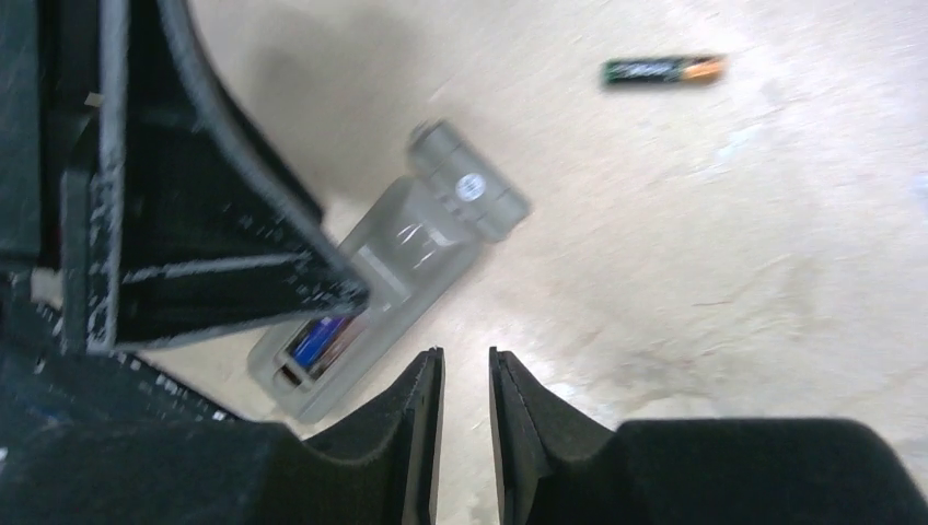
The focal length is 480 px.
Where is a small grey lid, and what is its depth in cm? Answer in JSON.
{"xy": [468, 185], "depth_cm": 21.4}
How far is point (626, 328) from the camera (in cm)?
21.1
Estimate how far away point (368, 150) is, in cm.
22.1
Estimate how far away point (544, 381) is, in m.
0.22
